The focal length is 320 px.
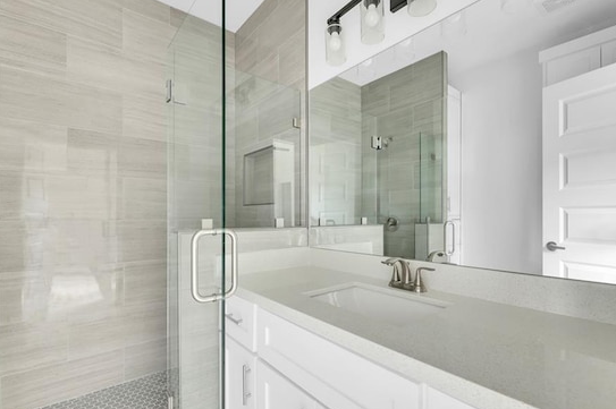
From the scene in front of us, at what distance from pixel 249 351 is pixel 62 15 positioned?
2210 millimetres

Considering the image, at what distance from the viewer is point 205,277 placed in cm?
119

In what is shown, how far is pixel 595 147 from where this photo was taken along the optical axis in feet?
2.91

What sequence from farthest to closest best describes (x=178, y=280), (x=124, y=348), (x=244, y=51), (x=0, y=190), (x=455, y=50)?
(x=244, y=51) → (x=124, y=348) → (x=0, y=190) → (x=178, y=280) → (x=455, y=50)

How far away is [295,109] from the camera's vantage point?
208 centimetres

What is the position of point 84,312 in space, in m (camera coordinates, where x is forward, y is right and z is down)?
(1.97, -1.37, 0.66)

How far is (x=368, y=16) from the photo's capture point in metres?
1.51

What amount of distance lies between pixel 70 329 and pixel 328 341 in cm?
186

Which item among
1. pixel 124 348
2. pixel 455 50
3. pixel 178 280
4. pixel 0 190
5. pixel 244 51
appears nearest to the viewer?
pixel 455 50

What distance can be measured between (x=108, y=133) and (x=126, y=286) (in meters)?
1.00

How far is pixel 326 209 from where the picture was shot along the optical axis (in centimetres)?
188

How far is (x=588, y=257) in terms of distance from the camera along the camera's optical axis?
2.93 ft

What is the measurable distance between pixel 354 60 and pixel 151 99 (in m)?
1.42

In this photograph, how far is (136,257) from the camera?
2.15m

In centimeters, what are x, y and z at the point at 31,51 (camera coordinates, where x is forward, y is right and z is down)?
(185, -155, -86)

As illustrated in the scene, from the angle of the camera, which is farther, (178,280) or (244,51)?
(244,51)

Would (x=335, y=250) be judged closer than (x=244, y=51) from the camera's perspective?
Yes

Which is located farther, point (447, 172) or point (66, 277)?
point (66, 277)

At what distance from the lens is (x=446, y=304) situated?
1.05m

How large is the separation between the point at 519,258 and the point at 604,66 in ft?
1.97

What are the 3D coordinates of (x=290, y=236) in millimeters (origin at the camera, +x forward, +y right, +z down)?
(1838, -96, 186)

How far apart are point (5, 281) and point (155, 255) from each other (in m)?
0.76

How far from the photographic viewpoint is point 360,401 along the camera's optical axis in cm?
76
